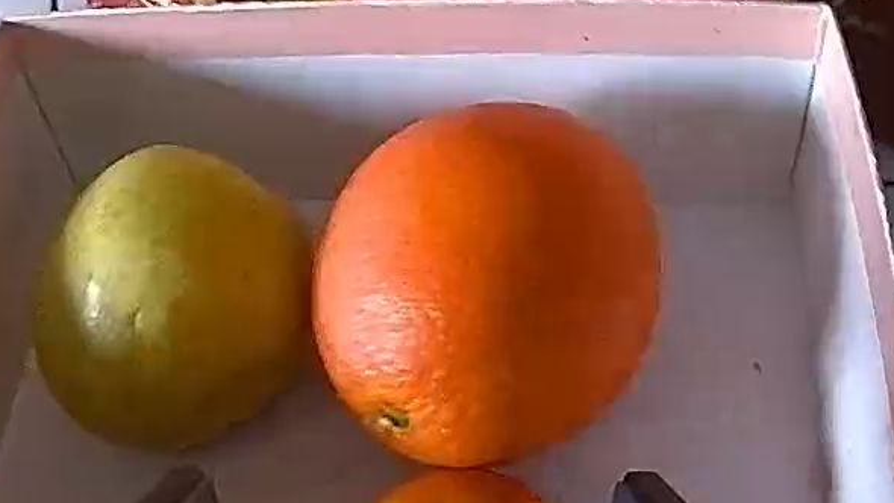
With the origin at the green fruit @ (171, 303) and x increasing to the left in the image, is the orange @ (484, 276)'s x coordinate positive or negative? negative
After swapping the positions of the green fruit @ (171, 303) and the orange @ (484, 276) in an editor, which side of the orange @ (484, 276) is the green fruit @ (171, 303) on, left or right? right
